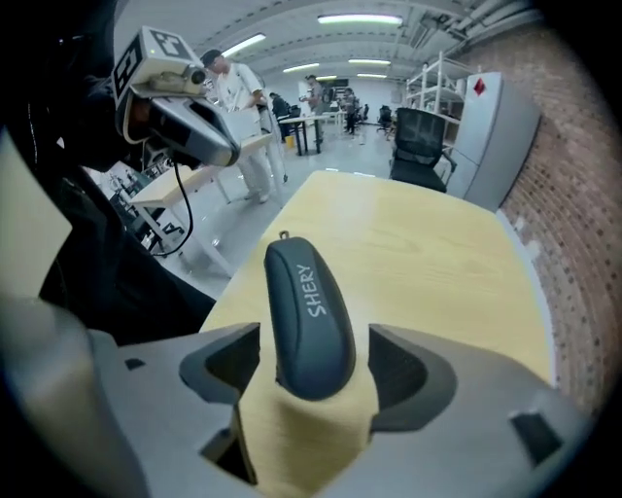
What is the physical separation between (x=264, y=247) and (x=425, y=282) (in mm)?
240

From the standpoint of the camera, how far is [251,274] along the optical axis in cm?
19.6

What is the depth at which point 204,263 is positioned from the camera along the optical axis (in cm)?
122.6

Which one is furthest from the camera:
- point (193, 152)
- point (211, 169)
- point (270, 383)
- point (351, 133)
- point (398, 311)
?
point (351, 133)

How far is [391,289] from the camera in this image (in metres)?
0.17

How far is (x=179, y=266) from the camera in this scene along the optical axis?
4.026 feet

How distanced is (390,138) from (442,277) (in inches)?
201.82

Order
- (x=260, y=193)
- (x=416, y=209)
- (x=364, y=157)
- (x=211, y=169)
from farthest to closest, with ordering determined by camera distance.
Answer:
1. (x=364, y=157)
2. (x=260, y=193)
3. (x=211, y=169)
4. (x=416, y=209)

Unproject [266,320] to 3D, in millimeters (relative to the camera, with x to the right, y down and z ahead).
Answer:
(-52, 81, 158)

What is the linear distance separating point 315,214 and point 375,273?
0.15 meters

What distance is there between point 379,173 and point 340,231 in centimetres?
237.5

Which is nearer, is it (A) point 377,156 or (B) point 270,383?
(B) point 270,383

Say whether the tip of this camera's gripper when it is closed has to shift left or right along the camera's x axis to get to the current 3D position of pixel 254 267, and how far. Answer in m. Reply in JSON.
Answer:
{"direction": "left", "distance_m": 0.076}

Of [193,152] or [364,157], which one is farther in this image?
[364,157]

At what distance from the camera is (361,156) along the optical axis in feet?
8.33

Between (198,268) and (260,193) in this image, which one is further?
(260,193)

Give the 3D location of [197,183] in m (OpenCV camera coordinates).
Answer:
(-0.541, -0.323, 0.557)

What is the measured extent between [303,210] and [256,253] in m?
0.12

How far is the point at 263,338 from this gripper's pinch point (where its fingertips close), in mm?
74

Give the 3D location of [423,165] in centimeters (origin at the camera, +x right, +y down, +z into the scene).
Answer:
(109.1, -83.8, 111.3)

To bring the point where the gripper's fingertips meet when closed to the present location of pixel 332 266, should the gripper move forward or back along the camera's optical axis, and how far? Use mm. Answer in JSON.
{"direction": "forward", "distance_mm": 89}

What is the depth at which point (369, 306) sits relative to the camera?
15.8 cm

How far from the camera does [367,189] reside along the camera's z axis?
318 millimetres

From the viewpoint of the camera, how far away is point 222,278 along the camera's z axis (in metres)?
1.11

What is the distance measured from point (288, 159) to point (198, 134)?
3.16 m

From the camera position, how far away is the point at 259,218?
1.52 m

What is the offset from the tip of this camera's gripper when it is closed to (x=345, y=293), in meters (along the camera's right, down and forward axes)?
(0.047, -0.003, 0.064)
